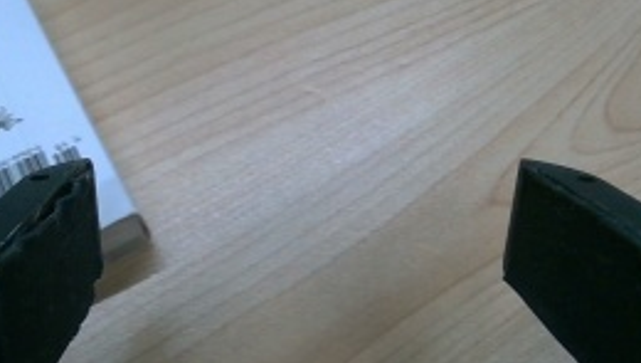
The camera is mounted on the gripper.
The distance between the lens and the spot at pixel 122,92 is 5.7 in.
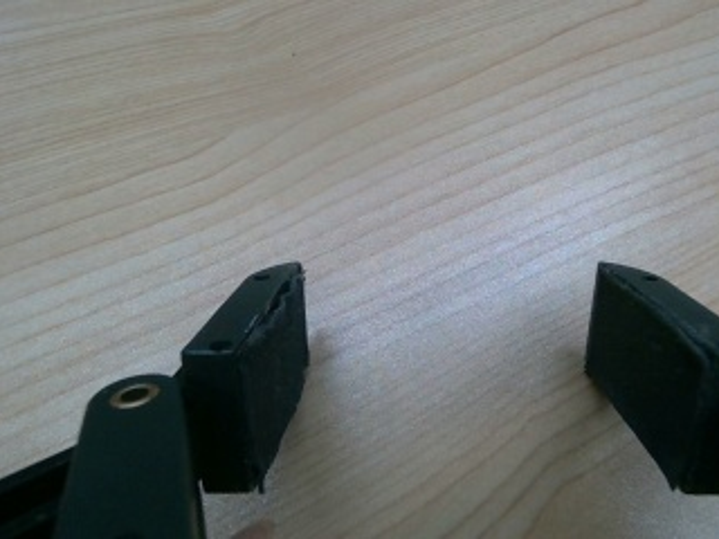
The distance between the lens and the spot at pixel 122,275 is 4.9 in.
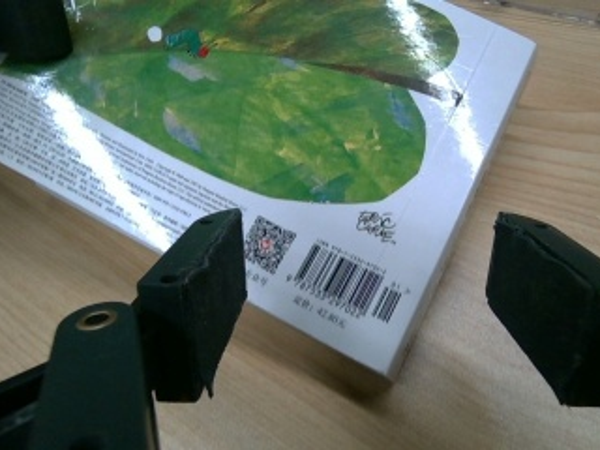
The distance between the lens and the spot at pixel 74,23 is 6.1 in.
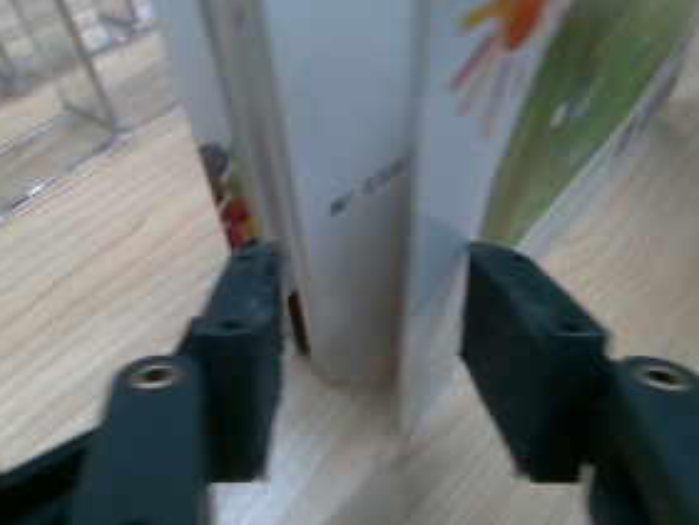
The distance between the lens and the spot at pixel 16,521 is 2.3 in.
